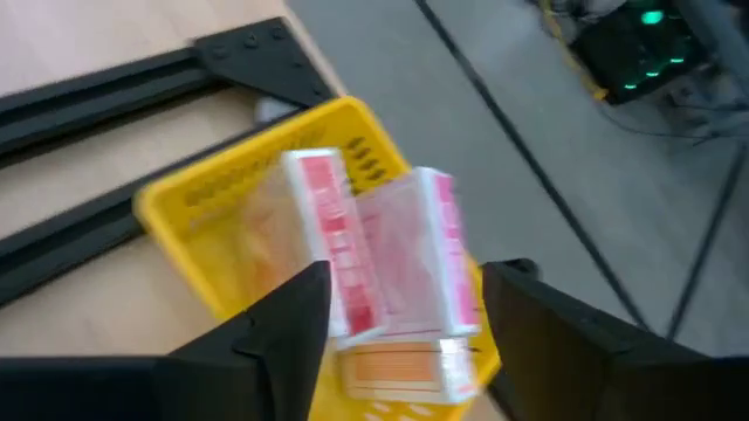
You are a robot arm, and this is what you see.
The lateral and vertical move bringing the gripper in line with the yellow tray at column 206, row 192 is 8.6 cm left and 0.7 cm up.
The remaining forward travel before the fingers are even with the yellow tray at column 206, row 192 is 6.4 cm.
